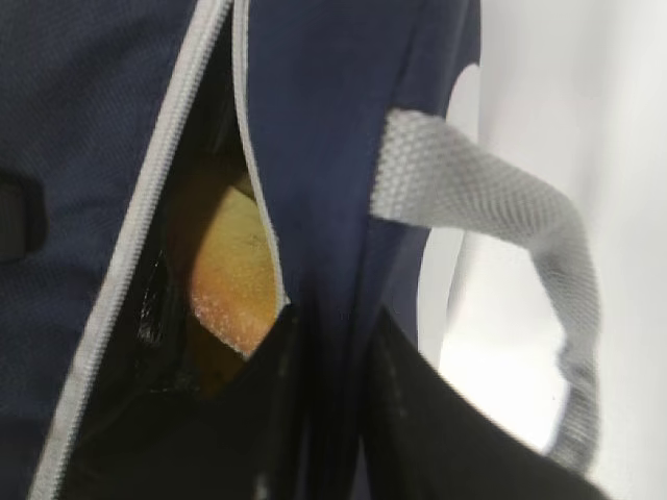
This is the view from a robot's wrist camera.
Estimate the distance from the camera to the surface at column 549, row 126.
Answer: 285 mm.
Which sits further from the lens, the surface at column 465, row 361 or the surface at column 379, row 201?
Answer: The surface at column 465, row 361.
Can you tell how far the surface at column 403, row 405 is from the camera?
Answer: 77 mm.
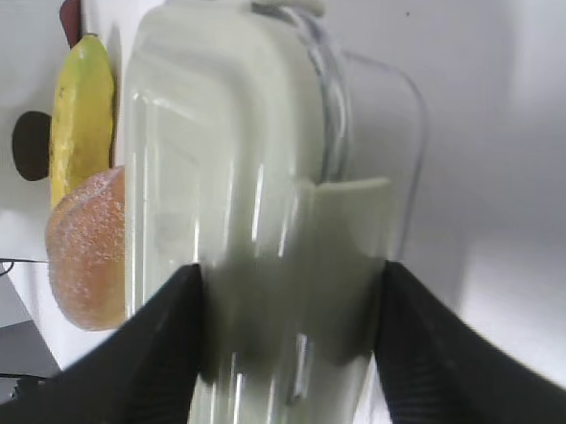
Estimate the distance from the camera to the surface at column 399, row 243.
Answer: 157 mm.
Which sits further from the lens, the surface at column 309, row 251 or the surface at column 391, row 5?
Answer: The surface at column 391, row 5.
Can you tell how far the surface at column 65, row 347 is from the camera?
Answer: 559 mm.
